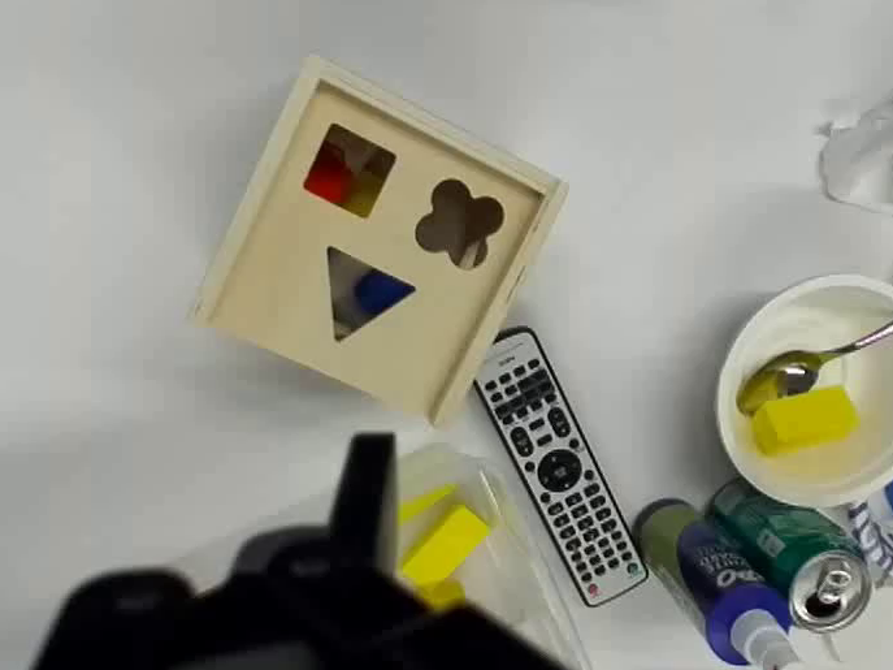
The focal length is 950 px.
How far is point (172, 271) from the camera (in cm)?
58.1
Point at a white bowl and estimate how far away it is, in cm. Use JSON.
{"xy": [832, 308], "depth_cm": 62.2}
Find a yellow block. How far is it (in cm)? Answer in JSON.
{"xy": [809, 419], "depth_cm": 63.2}
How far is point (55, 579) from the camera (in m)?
0.611
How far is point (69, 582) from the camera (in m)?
0.613
